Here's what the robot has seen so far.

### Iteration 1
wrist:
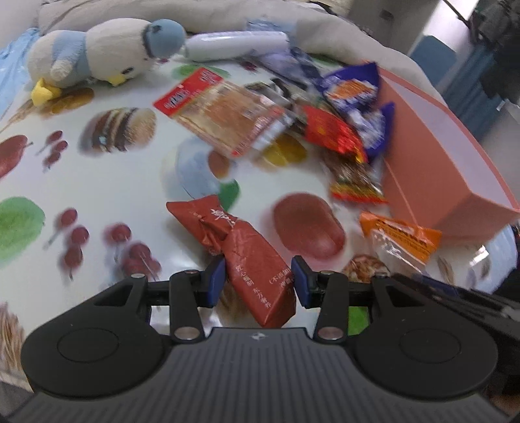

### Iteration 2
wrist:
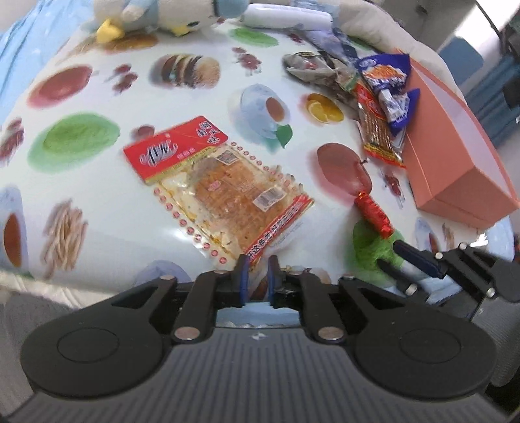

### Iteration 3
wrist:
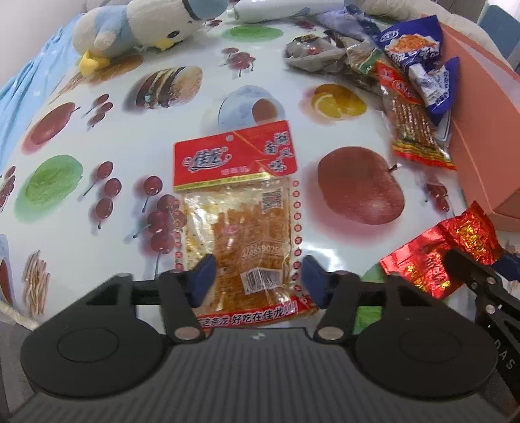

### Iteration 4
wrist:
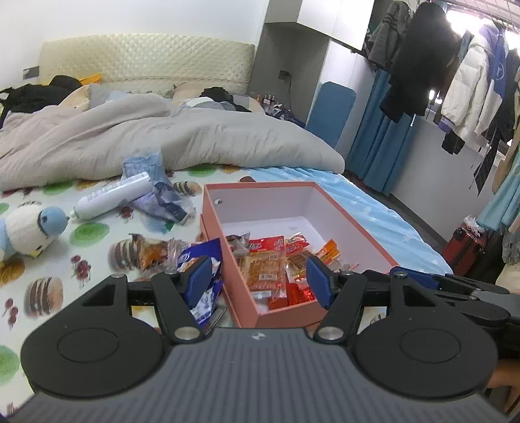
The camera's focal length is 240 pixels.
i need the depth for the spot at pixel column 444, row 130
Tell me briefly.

Somewhere near 91.3 cm.

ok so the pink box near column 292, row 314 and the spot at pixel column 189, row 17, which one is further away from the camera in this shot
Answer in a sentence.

The spot at pixel column 189, row 17 is deeper.

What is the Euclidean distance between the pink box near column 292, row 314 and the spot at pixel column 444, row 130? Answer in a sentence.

It's about 117.8 cm.

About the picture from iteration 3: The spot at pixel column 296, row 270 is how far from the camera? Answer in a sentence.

The depth is 14.9 cm.

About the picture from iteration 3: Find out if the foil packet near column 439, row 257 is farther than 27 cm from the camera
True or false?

False.

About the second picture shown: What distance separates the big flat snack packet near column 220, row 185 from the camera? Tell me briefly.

Looks like 22.2 cm.

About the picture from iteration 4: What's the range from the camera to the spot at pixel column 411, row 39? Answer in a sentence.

Its depth is about 93.2 cm.

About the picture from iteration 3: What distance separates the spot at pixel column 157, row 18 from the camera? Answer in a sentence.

The spot at pixel column 157, row 18 sits about 25.0 cm away.

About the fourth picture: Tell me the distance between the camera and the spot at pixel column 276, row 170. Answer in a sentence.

I'd say 93.8 cm.

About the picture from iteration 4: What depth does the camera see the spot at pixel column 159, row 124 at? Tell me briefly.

Looks like 79.2 cm.

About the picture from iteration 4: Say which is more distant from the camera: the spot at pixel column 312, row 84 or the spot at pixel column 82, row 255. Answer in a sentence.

I'd go with the spot at pixel column 312, row 84.

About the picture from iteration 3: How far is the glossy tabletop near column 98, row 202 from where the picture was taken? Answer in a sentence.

I'd estimate 18.0 cm.

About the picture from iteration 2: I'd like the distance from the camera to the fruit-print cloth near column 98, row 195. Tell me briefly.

17.8 cm or so.

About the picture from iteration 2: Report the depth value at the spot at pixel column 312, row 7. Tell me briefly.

About 47.9 cm from the camera.

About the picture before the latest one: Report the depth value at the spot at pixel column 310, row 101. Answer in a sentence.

The camera is 25.8 cm from the spot at pixel column 310, row 101.

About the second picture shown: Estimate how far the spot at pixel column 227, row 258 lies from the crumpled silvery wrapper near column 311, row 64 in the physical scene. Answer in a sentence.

That's roughly 33.1 cm.

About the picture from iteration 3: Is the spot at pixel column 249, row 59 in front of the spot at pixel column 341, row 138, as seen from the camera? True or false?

False.

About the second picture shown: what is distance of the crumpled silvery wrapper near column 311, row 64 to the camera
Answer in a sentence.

It's 34.5 cm away.

